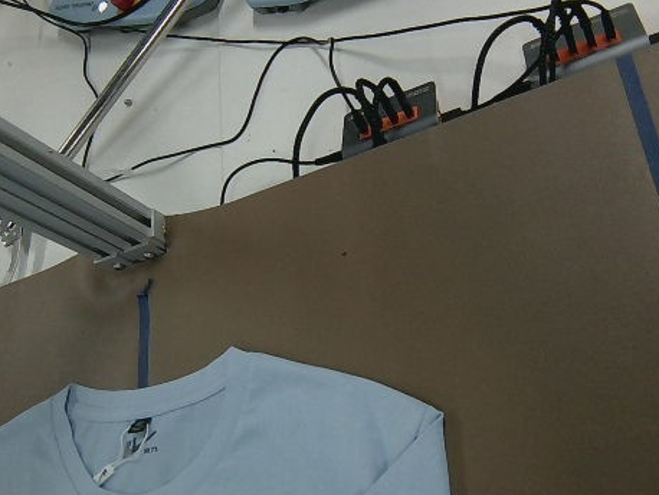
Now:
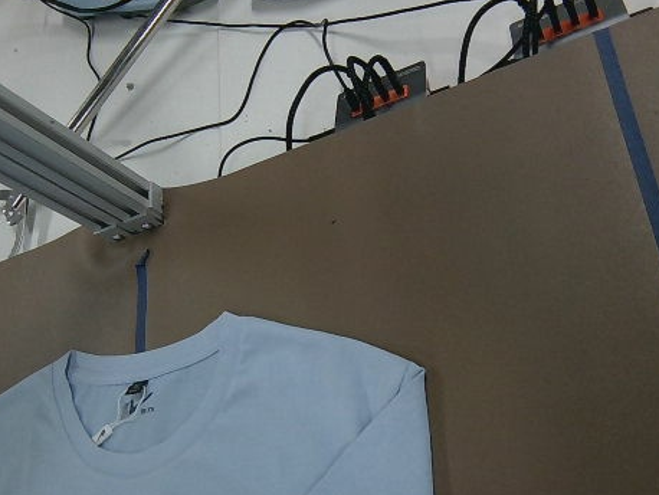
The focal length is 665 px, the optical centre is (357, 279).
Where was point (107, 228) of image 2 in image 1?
[107, 257]
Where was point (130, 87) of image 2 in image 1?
[128, 103]
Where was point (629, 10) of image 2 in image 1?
[648, 32]
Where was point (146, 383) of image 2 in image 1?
[149, 421]
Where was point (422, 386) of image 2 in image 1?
[440, 432]
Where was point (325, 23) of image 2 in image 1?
[331, 41]
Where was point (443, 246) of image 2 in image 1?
[461, 282]
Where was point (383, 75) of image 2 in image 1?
[391, 96]
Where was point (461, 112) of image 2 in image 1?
[476, 140]
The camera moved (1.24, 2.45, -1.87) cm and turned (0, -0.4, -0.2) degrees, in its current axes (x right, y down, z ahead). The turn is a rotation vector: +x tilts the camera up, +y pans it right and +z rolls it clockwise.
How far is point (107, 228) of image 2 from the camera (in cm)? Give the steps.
In image 1: (107, 257)
Lens distortion: small
Corrected for the turn = (107, 257) rotated by (0, 0.4, 0.2) degrees = (112, 256)
Disparity in y = 256 - 228 = 28 px
Pixels from centre = 256 - 279 = -23 px
Depth = (focal length × move down - pixels from centre × move ahead) / disparity = (665 × 2.45 - (-23) × (-1.87)) / 28 = (1629.25 - 43.01) / 28 = 1586.24 / 28 = 56.7 cm
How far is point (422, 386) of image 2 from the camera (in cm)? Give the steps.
In image 1: (440, 432)
Lens distortion: small
Corrected for the turn = (440, 432) rotated by (0, 0.4, 0.2) degrees = (444, 432)
Disparity in y = 432 - 386 = 46 px
Pixels from centre = 432 - 279 = 153 px
Depth = (focal length × move down - pixels from centre × move ahead) / disparity = (665 × 2.45 - 153 × (-1.87)) / 46 = (1629.25 - (-286.11)) / 46 = 1915.36 / 46 = 41.6 cm
